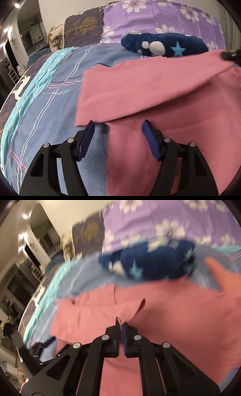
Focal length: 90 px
Would you say the plain salmon-pink knit garment at [150, 90] sits under 8.9cm away from the camera? (yes/no)

no

What is the distance between the camera and the grey-blue cotton bedsheet at [60, 120]? No need to be exact.

Close to 15cm.

I need to know: is the spot at [113, 89] nearer the camera than the spot at [87, 57] is? (yes/no)

yes

Depth-wise, the spot at [84, 144] or the navy plush blanket at [165, 43]: which comes first?

The closer one is the spot at [84, 144].

Depth of the spot at [118, 39] from the viewer? No need to be exact.

The camera is 67cm from the spot at [118, 39].

Is the gap between the camera and the spot at [90, 160] smaller than 20cm? (yes/no)

yes

